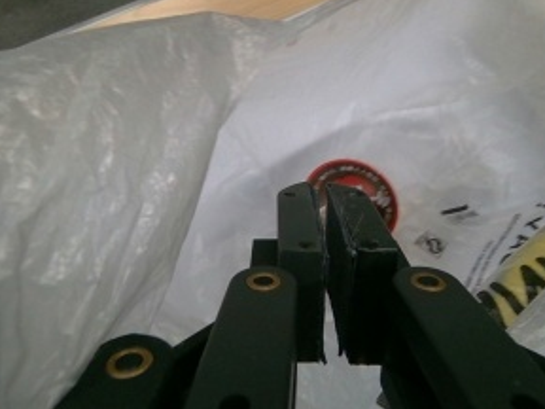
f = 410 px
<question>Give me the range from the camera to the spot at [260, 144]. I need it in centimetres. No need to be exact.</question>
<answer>36 centimetres.</answer>
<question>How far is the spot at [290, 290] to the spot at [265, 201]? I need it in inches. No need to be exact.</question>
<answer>About 10 inches, straight-line.</answer>
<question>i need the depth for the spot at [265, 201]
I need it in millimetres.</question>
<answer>The spot at [265, 201] sits about 337 millimetres away.</answer>
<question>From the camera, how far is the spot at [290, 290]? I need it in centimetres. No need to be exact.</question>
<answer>It's roughly 7 centimetres from the lens.</answer>
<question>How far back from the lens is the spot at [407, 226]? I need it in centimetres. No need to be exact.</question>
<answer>Depth: 33 centimetres.</answer>
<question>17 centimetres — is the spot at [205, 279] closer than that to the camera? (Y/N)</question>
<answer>N</answer>
